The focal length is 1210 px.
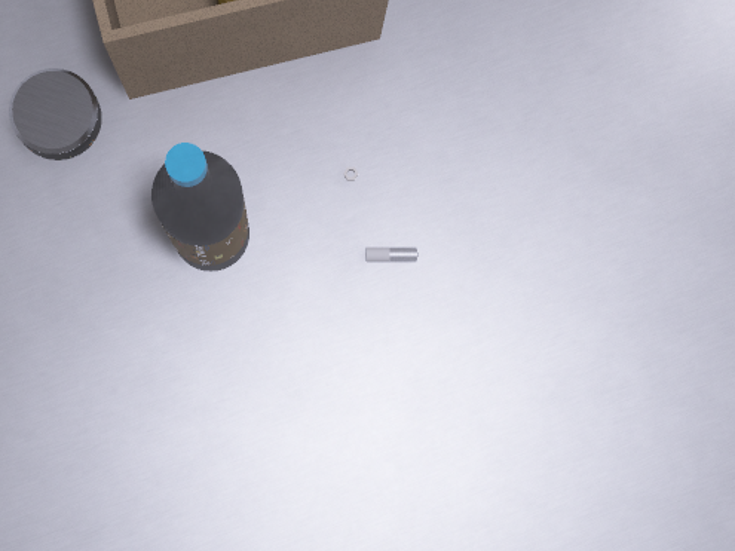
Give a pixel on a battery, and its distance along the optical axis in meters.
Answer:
(391, 254), 1.188 meters

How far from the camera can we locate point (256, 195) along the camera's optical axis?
3.944 ft

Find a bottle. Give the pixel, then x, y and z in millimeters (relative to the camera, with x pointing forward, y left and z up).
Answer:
(201, 207), at (967, 133, 55)

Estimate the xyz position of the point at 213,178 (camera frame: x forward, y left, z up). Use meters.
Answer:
(0.962, 0.123, 0.077)

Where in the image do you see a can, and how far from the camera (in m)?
(55, 115), 1.165 m

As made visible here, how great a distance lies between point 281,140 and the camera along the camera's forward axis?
47.70 inches

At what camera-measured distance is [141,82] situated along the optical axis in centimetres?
116.6

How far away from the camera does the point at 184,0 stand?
1222 millimetres

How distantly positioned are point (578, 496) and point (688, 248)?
0.274 metres

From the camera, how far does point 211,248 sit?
1.060 meters

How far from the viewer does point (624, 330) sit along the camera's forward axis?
120.7cm

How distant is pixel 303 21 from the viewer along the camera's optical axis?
3.679 ft

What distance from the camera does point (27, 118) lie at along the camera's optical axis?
3.814ft

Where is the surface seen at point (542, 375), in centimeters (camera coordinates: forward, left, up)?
(119.5, -17.4, -9.9)
